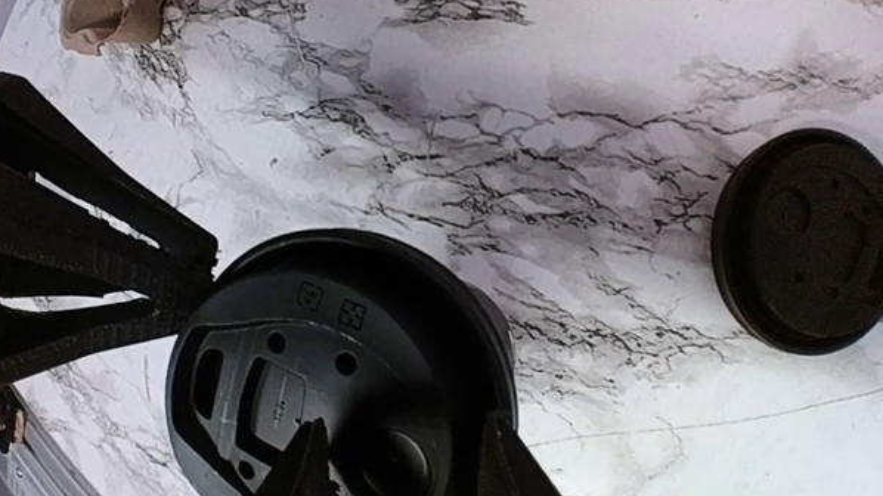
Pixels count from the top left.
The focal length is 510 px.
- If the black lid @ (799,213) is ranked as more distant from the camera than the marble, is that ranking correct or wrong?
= wrong
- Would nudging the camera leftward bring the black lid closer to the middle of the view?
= no
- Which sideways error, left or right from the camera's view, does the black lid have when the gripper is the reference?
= right
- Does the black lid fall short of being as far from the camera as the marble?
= yes
